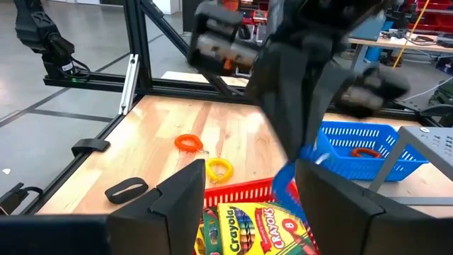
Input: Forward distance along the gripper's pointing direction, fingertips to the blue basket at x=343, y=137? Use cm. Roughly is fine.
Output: Looks like 32 cm.
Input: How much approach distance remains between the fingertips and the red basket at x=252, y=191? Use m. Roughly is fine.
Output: Approximately 0.16 m.
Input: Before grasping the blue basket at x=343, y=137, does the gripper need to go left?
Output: no
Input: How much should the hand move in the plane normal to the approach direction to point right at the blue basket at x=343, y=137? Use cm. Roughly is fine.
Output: Move the gripper 22 cm right and 12 cm down.
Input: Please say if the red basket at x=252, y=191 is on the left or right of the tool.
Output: For the red basket at x=252, y=191, it's right.
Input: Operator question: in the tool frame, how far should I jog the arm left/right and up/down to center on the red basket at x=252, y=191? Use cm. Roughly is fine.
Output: To line the gripper up with the red basket at x=252, y=191 in its own frame, it should move 2 cm right and 13 cm down.
